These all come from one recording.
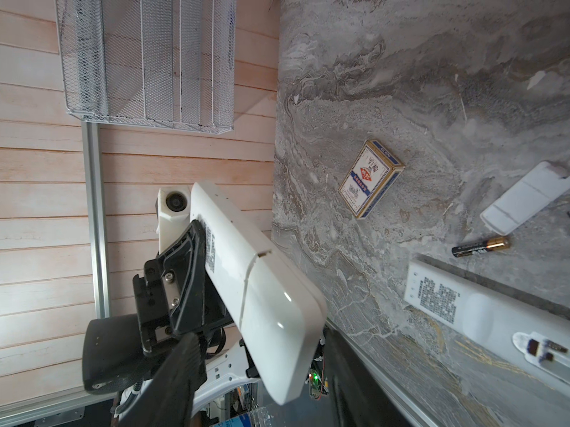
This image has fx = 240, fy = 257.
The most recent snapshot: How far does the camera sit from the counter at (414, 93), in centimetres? around 30.2 cm
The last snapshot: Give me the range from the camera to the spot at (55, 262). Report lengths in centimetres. around 49.9 cm
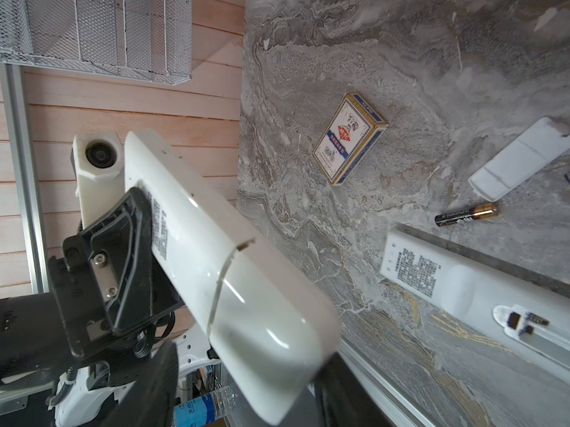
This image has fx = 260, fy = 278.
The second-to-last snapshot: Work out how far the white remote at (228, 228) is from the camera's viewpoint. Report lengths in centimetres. around 12.8 cm
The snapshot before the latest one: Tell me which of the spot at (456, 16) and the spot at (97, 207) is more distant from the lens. the spot at (97, 207)
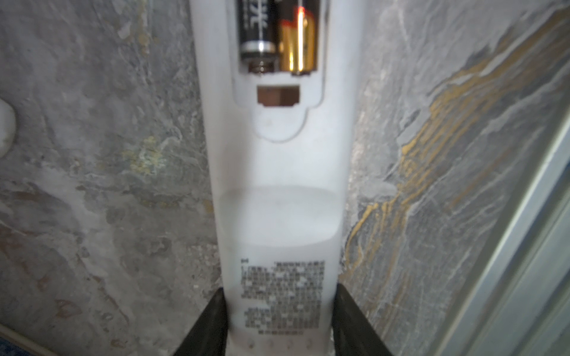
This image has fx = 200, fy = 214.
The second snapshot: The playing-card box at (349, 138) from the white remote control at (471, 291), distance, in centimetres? around 18.0 cm
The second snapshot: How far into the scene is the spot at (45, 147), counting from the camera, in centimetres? around 44.8 cm
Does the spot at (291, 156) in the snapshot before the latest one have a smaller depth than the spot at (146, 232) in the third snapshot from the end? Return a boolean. true
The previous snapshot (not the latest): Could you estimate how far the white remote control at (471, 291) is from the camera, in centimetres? around 24.1 cm
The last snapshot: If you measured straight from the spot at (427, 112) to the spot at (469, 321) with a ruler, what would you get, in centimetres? around 11.1 cm
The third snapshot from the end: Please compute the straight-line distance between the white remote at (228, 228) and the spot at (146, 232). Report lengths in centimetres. around 56.2 cm
